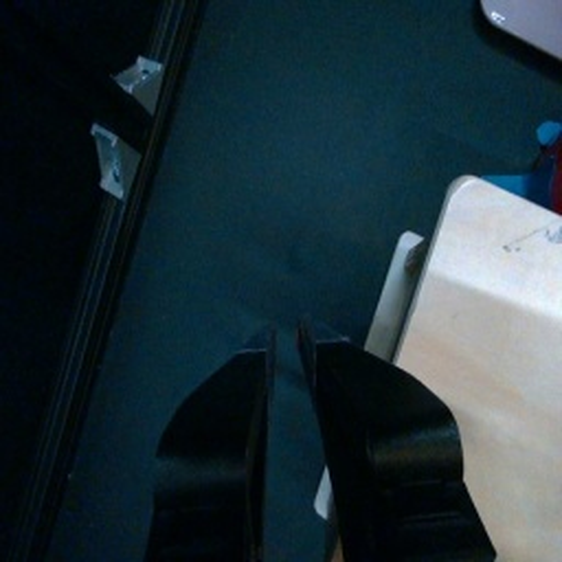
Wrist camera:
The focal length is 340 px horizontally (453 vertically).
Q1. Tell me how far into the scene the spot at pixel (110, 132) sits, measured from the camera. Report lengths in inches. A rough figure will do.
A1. The depth is 12 inches.

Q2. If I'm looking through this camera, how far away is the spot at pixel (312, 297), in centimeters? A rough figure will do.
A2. About 32 centimeters.

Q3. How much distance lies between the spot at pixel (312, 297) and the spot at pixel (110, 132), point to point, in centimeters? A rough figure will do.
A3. I'd say 21 centimeters.

